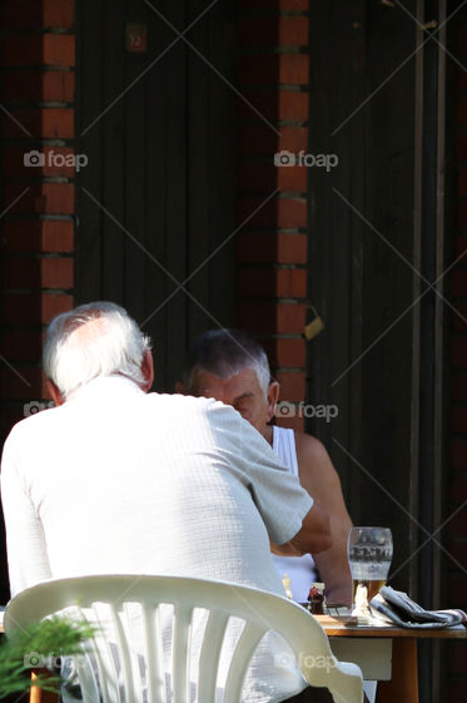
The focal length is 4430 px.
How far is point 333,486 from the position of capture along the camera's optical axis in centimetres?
1195

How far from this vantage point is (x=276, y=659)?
9495 mm

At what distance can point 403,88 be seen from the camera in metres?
13.0

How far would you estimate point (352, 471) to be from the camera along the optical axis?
48.8 feet

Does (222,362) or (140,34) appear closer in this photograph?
(222,362)

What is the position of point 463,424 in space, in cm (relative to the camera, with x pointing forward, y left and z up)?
(1560, -81, -26)

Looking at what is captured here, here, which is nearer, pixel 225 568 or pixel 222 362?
pixel 225 568

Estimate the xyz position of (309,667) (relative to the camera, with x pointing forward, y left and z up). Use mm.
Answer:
(9534, -164, -679)

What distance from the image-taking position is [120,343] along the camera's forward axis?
9921mm

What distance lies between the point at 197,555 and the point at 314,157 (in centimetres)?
554

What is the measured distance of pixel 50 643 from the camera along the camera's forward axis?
7.80 m

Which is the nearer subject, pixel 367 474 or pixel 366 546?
pixel 366 546

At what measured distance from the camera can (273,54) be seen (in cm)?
1448

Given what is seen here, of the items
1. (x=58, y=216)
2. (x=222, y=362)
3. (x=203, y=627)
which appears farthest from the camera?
(x=58, y=216)

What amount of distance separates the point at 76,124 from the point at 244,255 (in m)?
0.96

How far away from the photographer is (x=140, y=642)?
920cm

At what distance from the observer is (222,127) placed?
14.7 meters

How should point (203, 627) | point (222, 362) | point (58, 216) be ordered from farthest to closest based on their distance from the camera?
1. point (58, 216)
2. point (222, 362)
3. point (203, 627)

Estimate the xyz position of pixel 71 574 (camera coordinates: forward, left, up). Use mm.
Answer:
(9524, 347, -479)

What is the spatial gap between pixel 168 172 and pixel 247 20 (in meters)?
0.57

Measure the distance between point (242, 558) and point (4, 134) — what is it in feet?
14.5

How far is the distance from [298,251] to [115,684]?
550cm

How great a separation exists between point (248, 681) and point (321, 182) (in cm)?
550
